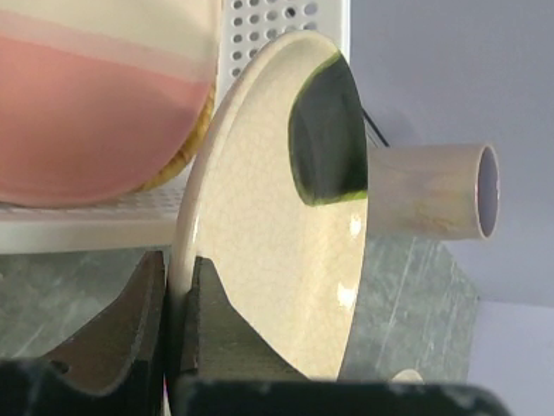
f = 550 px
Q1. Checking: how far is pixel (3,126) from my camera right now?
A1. about 7.1 inches

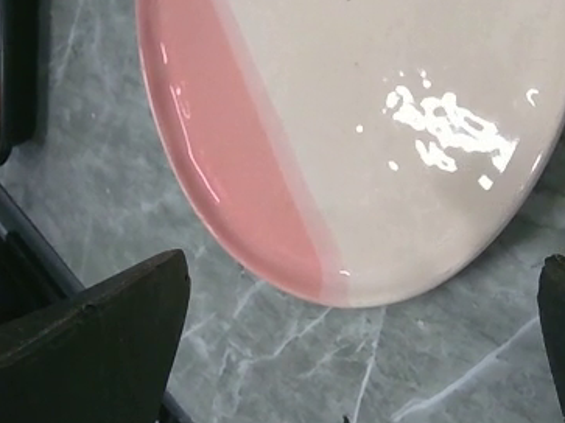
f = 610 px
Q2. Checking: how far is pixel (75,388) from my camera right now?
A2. about 4.1 inches

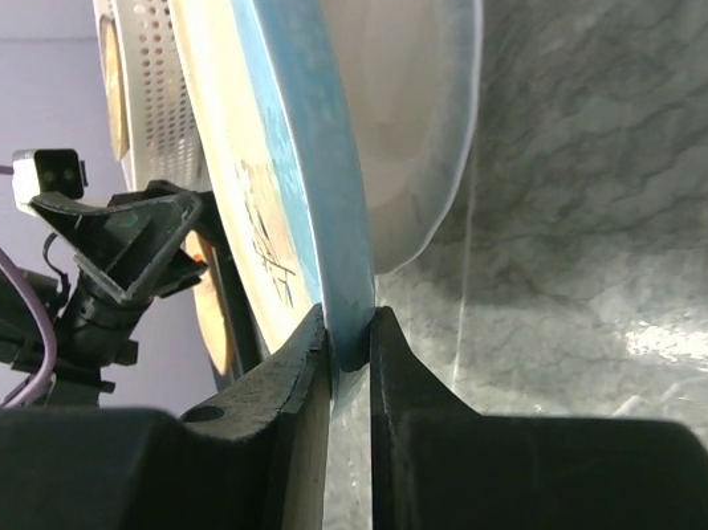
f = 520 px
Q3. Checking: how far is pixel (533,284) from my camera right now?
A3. about 7.3 inches

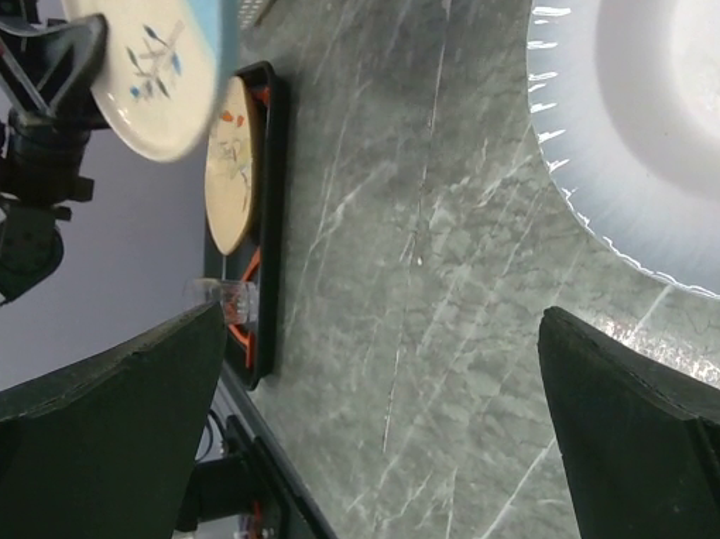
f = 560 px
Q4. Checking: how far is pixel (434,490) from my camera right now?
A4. about 13.7 inches

